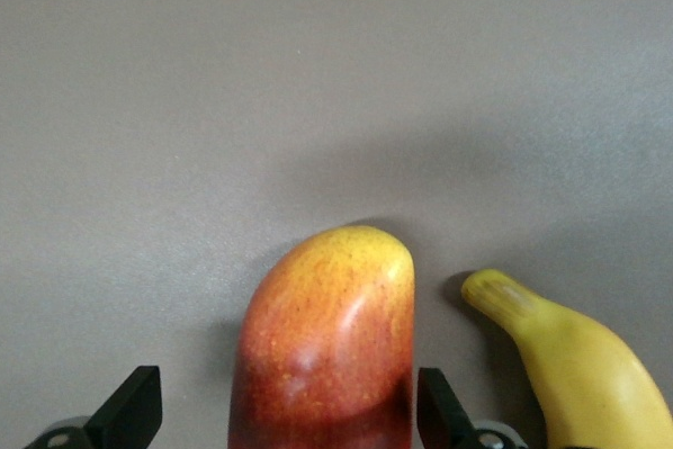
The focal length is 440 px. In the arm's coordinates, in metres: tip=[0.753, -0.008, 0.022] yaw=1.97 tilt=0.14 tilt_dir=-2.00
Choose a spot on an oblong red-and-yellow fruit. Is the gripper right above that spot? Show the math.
Oblong red-and-yellow fruit: at (324, 369)
Spot straight below the gripper: (289, 391)
Gap right in the picture ≈ 0.016 m
Gap up in the picture ≈ 0.018 m
Picture right, in the arm's axes = (cos(yaw), sin(yaw)) = (cos(1.97), sin(1.97)) = (-0.389, 0.921)
Picture up, in the arm's axes = (-sin(yaw), cos(yaw)) = (-0.921, -0.389)
Move = gap right * picture right + gap up * picture up = 0.016 * (-0.389, 0.921) + 0.018 * (-0.921, -0.389) = (-0.023, 0.008) m
New position = tip + move = (0.753, -0.008) + (-0.023, 0.008) = (0.730, 0.000) m
Distance to move = sqrt((-0.023)^2 + 0.008^2) = 0.024 m
Lined up (within 0.02 m)? 0.024 >= 0.02, so no
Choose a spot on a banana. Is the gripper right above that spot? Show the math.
Banana: at (577, 374)
Spot straight below the gripper: (289, 391)
Gap right in the picture ≈ 0.103 m
Gap up in the picture ≈ 0.009 m
Picture right, in the arm's axes = (cos(yaw), sin(yaw)) = (cos(1.97), sin(1.97)) = (-0.389, 0.921)
Picture up, in the arm's axes = (-sin(yaw), cos(yaw)) = (-0.921, -0.389)
Move = gap right * picture right + gap up * picture up = 0.103 * (-0.389, 0.921) + 0.009 * (-0.921, -0.389) = (-0.048, 0.091) m
New position = tip + move = (0.753, -0.008) + (-0.048, 0.091) = (0.705, 0.083) m
Distance to move = sqrt((-0.048)^2 + 0.091^2) = 0.103 m
Lined up (within 0.02 m)? 0.103 >= 0.02, so no
